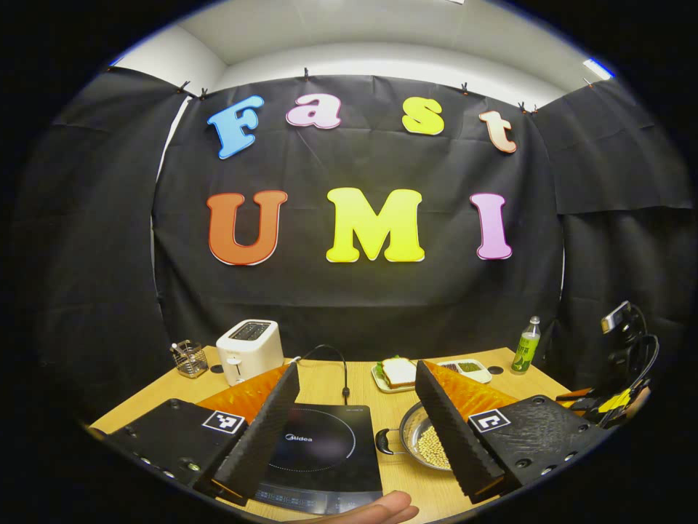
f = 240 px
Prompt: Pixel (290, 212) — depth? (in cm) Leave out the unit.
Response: 76.8

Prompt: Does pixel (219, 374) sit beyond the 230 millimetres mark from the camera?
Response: Yes

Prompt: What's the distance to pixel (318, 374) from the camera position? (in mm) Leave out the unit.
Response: 594

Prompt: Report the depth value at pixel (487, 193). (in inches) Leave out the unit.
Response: 29.7

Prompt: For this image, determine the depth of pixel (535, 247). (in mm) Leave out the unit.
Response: 730

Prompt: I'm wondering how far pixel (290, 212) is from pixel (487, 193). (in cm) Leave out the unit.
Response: 74.8

